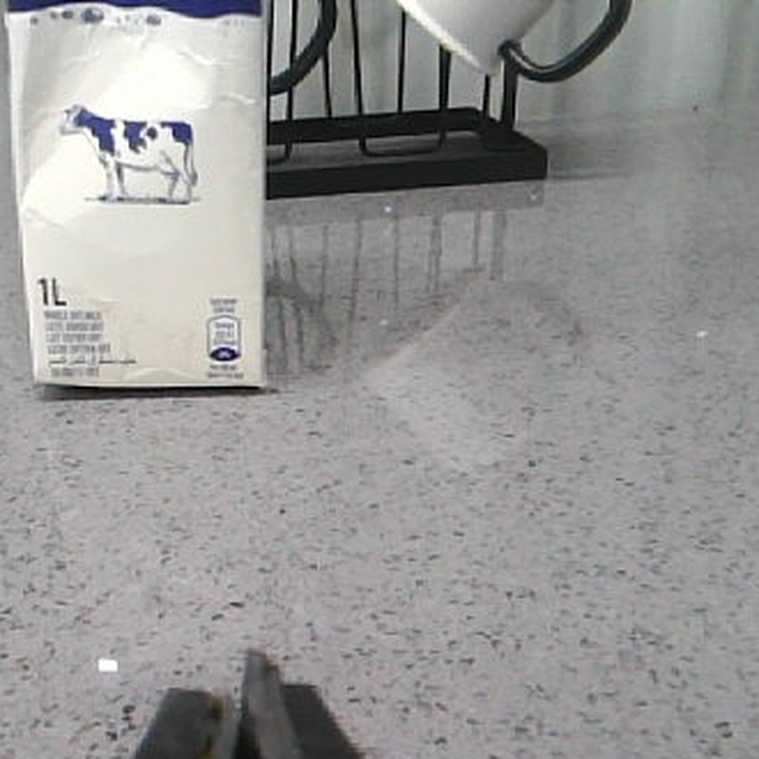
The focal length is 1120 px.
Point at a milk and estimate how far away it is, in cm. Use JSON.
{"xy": [139, 196], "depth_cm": 32.7}
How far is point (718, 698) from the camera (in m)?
0.218
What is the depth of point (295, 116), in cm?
70.6
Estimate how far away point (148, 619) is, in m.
0.251
